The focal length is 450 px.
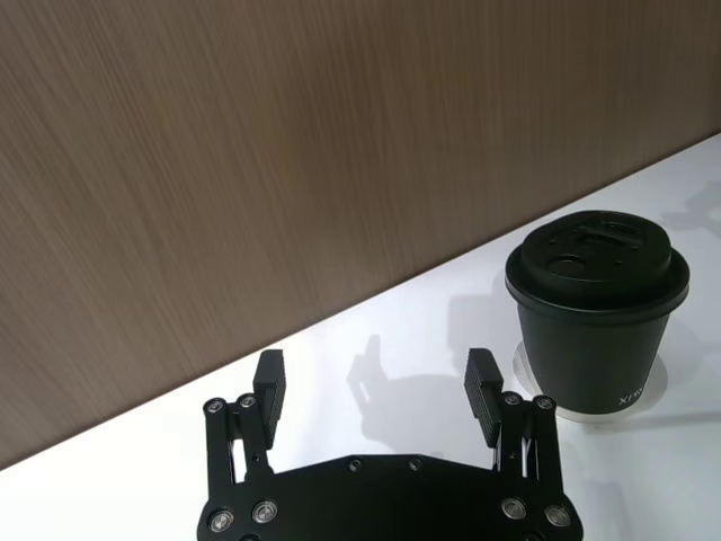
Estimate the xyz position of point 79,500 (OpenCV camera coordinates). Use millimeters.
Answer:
(-179, 146, 280)

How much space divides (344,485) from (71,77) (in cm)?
28.8

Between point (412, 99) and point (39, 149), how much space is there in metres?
0.28

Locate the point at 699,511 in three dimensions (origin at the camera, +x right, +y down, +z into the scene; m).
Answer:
(0.157, 0.110, 0.203)

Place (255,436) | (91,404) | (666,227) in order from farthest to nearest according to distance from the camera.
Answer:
1. (666,227)
2. (91,404)
3. (255,436)

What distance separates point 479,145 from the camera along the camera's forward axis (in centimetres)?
43.0

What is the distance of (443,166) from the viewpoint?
420 millimetres

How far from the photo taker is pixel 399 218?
420mm

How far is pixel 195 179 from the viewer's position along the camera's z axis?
1.058 feet

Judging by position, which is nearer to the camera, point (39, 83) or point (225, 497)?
point (225, 497)

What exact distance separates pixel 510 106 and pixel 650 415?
0.30 meters

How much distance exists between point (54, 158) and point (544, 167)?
1.464 feet

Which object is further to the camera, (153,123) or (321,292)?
(321,292)

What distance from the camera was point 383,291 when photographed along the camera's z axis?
447 millimetres

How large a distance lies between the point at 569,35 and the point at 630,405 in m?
0.35

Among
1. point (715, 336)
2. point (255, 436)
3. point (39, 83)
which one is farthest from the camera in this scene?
point (715, 336)

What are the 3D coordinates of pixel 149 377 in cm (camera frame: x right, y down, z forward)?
(-17.4, 8.6, 36.6)

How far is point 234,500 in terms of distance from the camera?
4.27 inches

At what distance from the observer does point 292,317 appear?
40.8cm

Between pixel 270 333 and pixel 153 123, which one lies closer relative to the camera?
pixel 153 123

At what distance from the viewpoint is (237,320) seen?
38.4 cm

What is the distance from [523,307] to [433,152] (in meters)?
0.22

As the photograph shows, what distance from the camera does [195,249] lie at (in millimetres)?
343
